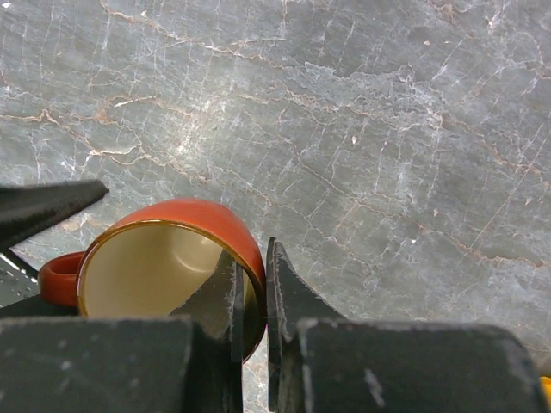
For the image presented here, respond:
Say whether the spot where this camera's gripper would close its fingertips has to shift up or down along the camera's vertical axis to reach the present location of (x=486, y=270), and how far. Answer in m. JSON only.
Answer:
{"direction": "down", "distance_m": 0.026}

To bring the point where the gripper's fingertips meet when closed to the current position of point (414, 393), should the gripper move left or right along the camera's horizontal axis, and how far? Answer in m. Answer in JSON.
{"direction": "right", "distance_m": 0.018}

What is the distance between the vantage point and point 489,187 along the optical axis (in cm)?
24.7

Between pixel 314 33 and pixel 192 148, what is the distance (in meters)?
0.113

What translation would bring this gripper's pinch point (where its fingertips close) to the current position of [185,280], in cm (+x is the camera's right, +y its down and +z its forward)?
(-3.1, 1.4, 0.5)

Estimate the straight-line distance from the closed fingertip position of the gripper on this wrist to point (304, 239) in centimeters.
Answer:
11.9

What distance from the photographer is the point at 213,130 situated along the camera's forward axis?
26.0cm

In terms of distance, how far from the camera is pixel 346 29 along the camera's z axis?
0.242 metres

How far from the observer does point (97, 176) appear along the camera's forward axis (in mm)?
273

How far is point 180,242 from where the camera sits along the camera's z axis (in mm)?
155

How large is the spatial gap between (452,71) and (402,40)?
37mm

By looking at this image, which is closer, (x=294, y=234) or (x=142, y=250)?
(x=142, y=250)

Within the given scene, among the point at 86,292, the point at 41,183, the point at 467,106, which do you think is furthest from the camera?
the point at 41,183

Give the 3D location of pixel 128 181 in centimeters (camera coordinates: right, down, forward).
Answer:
(-10.9, -1.9, 27.2)

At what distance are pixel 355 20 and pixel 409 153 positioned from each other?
93mm

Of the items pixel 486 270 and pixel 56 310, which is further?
pixel 486 270

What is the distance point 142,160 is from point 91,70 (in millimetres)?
74

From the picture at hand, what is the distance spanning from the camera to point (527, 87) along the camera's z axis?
23.7 centimetres

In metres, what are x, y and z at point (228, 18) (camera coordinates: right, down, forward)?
(-0.032, -0.126, 0.248)

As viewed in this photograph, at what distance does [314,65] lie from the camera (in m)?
0.247

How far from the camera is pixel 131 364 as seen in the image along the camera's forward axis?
1.22 inches

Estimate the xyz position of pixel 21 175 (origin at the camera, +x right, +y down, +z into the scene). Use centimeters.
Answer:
(-19.7, -2.4, 28.0)

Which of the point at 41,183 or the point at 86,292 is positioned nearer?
the point at 86,292

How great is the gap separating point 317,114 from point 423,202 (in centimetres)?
9.3

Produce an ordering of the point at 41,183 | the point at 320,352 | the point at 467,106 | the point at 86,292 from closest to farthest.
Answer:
1. the point at 320,352
2. the point at 86,292
3. the point at 467,106
4. the point at 41,183

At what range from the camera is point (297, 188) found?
0.260m

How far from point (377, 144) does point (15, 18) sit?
0.276 m
